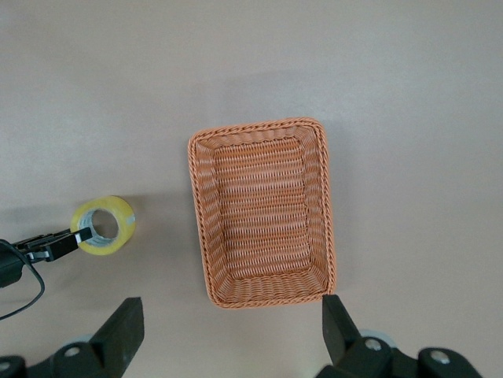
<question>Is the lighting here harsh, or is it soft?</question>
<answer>The lighting is soft, with only faint, diffuse shadows on the surface.</answer>
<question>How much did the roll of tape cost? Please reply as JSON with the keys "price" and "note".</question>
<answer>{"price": null, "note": "The price can't be told from the photo."}</answer>
<question>How far must you still advance to be level with the basket near (200, 213) (mm)?</question>
<answer>391mm.</answer>
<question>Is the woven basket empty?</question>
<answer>Yes, there is nothing inside the basket.</answer>
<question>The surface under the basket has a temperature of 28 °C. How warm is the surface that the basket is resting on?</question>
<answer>The surface is at 28 °C.</answer>
